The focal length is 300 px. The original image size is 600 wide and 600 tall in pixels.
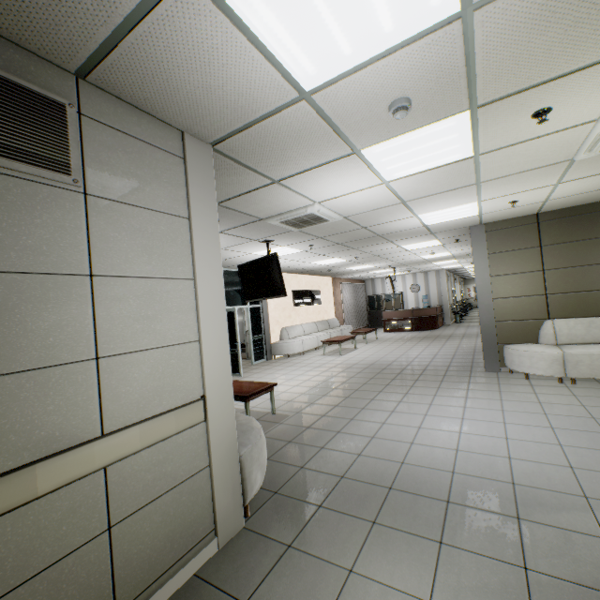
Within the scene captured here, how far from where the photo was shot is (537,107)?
8.23ft

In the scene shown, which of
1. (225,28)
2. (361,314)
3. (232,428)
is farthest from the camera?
(361,314)

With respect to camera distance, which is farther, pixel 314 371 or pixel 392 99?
pixel 314 371

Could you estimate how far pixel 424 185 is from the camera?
159 inches

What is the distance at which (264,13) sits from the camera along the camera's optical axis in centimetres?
151

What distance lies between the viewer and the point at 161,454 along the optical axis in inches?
79.8

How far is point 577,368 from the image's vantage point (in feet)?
17.2

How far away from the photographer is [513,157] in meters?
3.42

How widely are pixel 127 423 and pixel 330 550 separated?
5.65ft

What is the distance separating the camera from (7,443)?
1401 mm

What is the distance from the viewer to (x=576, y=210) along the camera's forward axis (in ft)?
19.2

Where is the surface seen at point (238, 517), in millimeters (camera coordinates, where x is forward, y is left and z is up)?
(2514, 515, -1818)

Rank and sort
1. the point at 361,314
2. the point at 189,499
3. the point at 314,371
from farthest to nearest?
the point at 361,314, the point at 314,371, the point at 189,499

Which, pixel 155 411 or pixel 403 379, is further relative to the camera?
pixel 403 379

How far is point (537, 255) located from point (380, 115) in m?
5.71

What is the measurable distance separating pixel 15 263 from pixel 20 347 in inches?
16.2

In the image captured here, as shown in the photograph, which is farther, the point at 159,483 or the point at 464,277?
the point at 464,277

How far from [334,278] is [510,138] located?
44.1 feet

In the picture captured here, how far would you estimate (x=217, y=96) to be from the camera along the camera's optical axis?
204 centimetres

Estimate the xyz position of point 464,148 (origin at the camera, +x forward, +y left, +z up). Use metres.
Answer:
(3.11, -1.71, 1.57)

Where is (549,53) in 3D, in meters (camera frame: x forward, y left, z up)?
(1.94, -1.62, 1.59)

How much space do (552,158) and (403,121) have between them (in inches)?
93.5

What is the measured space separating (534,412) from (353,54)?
4.99 metres
